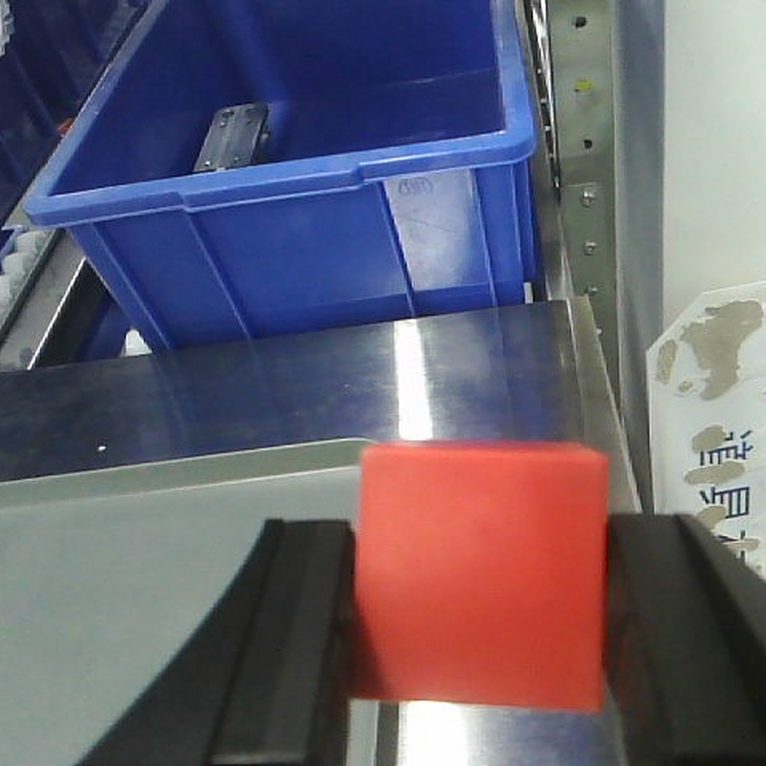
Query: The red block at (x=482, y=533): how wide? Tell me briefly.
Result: To fit around the red block at (x=482, y=533), the fingers should spread 3.3 centimetres.
